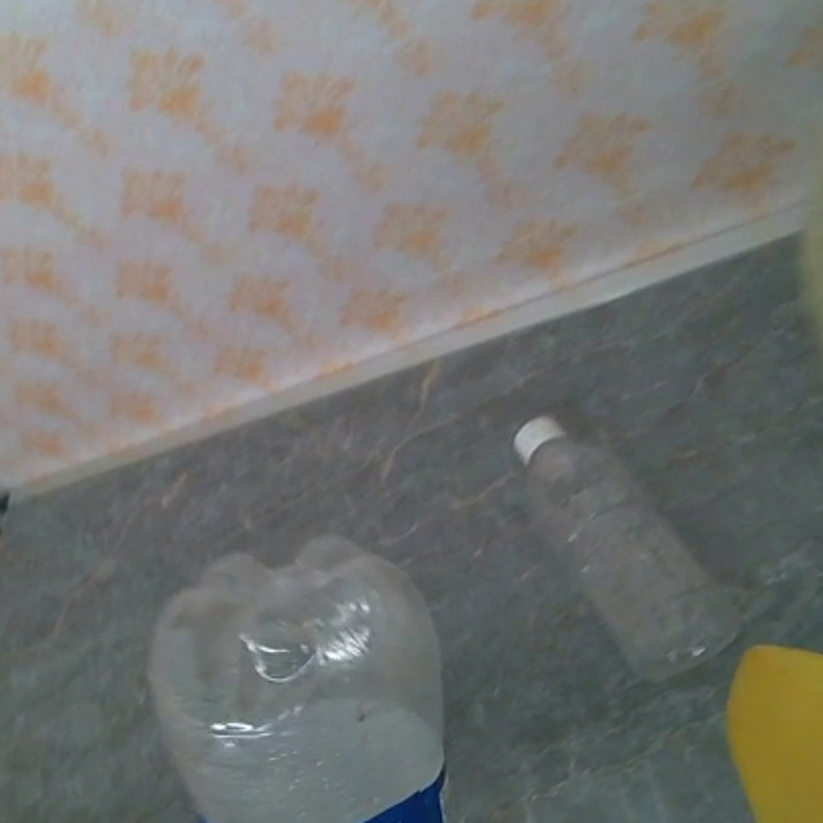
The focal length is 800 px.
Q: Which side of the image would the white cap at (538, 430) move toward on its way to the bottle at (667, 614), the left or the right?
A: Right.
Q: In this photo, which way must the white cap at (538, 430) travel vertically to reach the bottle: up or down?
A: Down.
